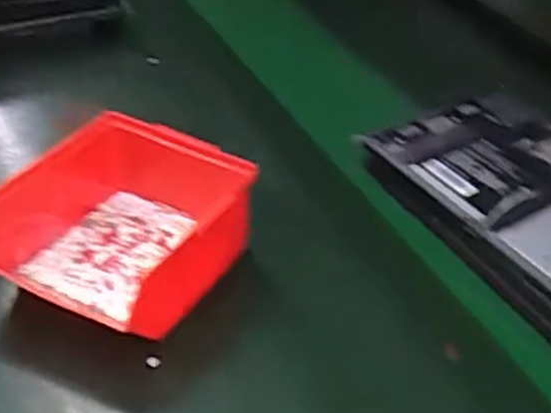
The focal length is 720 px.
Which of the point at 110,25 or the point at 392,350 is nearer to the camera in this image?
the point at 392,350

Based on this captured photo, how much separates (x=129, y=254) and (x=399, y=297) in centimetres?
17.7

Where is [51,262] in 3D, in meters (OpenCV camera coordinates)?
(-0.142, 0.035, 0.479)

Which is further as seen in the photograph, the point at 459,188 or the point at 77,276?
the point at 459,188

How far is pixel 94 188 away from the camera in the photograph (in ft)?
1.725

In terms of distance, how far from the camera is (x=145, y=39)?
2.322 feet

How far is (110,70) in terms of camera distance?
27.76 inches

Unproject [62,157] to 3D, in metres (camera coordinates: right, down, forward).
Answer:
(-0.136, -0.032, 0.478)

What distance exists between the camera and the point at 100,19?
70.9 centimetres

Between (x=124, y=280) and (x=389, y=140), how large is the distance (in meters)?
0.236

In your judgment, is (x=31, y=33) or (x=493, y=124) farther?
(x=31, y=33)

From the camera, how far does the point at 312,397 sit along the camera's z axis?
406 millimetres

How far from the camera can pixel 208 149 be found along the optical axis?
1.550ft

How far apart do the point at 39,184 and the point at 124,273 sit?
0.258ft

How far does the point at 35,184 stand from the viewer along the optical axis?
0.470 m

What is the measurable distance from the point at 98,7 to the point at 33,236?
30.5 centimetres

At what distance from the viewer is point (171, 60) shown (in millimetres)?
701

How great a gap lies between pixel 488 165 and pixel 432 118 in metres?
0.067

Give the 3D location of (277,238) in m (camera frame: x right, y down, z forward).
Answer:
(0.002, 0.021, 0.488)

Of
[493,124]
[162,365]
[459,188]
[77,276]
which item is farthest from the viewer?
[493,124]

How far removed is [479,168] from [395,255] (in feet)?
0.429

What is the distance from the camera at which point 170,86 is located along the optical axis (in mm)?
723

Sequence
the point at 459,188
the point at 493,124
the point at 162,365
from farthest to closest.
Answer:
the point at 493,124 → the point at 459,188 → the point at 162,365
